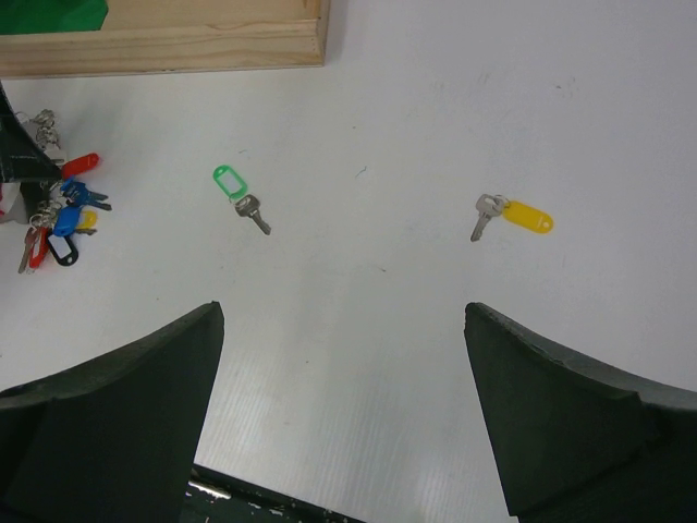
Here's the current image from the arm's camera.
If the blue-tagged key at pixel [69, 217] stays perfectly still, does the gripper have to move to the right to line up with it?
[1] Yes
[2] No
2
Which sideways direction is away from the green-tagged key at pixel [229, 180] for the gripper, left or right?
[1] right
[2] left
1
Can you tell me whether moving the gripper 100 mm forward would bring its fingertips beyond the blue-tagged key at pixel [69, 217]?
[1] Yes
[2] No
2
